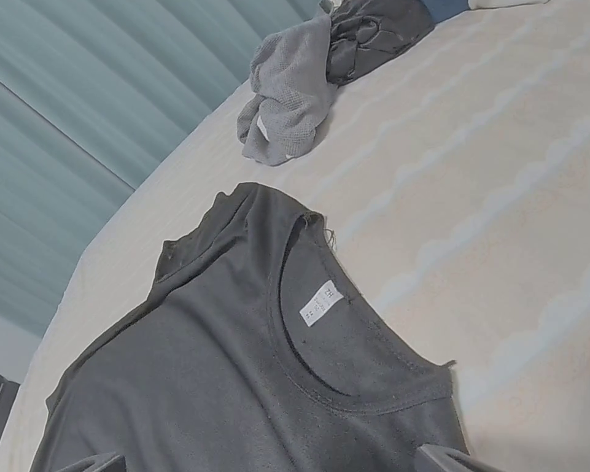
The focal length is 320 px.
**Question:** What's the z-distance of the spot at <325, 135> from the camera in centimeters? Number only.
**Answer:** 39.3

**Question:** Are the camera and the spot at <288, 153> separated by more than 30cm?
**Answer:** yes

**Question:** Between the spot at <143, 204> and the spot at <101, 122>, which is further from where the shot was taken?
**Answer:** spot at <101, 122>

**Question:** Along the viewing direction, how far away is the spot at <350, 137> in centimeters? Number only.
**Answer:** 35.0

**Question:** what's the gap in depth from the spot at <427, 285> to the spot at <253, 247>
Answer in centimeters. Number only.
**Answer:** 12.9

